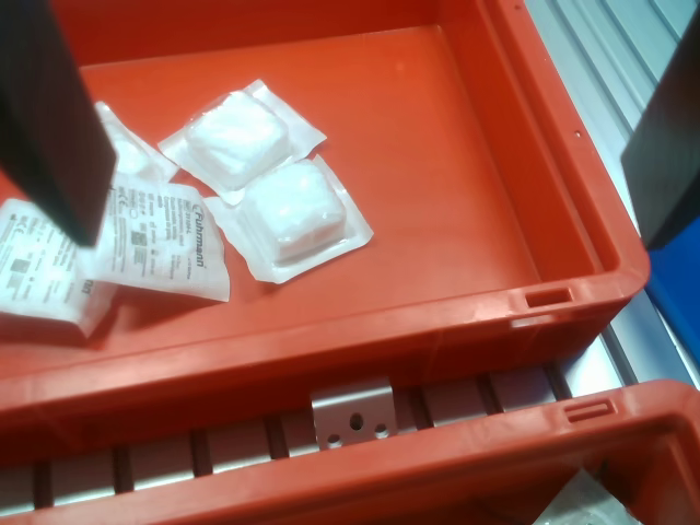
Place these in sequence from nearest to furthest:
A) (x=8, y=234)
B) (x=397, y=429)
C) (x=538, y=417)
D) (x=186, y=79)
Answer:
(x=538, y=417) → (x=397, y=429) → (x=8, y=234) → (x=186, y=79)

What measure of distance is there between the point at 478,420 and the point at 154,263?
0.191m

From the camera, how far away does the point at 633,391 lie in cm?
29.1

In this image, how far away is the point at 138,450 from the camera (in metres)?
0.345

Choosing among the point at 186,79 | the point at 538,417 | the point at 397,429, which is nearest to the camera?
the point at 538,417

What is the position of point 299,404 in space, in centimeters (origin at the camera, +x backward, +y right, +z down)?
(-34.8, -2.7, 7.8)

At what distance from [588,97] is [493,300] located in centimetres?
24.4

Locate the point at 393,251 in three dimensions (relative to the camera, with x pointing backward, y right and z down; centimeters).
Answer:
(-41.3, 2.7, -0.3)

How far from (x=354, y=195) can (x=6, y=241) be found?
0.204 m

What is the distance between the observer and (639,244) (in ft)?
1.079

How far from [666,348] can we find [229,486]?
26.8 centimetres

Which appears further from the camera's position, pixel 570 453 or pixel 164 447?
pixel 164 447

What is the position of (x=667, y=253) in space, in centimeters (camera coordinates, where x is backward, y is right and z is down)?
(-39.4, 18.6, -0.1)

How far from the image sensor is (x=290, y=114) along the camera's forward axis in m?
0.458

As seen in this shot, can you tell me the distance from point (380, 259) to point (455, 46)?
7.27 inches

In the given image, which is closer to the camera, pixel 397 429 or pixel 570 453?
pixel 570 453

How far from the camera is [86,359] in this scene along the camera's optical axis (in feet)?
1.215

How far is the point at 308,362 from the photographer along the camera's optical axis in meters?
0.304

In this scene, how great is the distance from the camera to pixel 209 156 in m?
0.420

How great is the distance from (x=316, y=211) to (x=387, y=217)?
0.057 metres

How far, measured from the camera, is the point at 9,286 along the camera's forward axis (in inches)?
13.88

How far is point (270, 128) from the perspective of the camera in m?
0.421

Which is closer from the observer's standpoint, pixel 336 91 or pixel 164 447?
pixel 164 447
